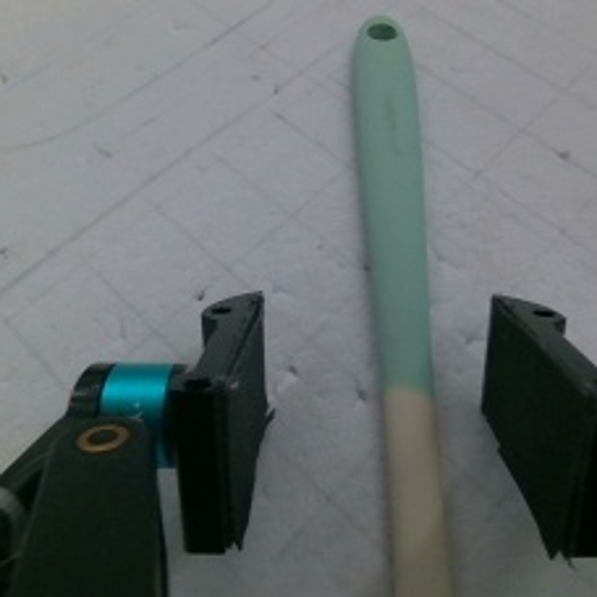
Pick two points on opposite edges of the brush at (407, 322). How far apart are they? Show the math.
Real size ≈ 1.1 cm
Opposite edges: (373, 325), (428, 321)
Size in pixels = √((428 - 373)² + (325 - 321)²) = 55 px
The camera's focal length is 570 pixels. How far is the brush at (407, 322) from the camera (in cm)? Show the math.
Distance from the camera = focal length · real size / size in pixels = 570 · 1.1 / 55 = 11.4 cm
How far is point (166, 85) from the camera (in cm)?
15.0
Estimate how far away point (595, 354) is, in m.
0.12
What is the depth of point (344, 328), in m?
0.12
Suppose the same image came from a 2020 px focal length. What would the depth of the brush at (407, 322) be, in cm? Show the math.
Distance from the camera = focal length · real size / size in pixels = 2020 · 1.1 / 55 = 40.4 cm
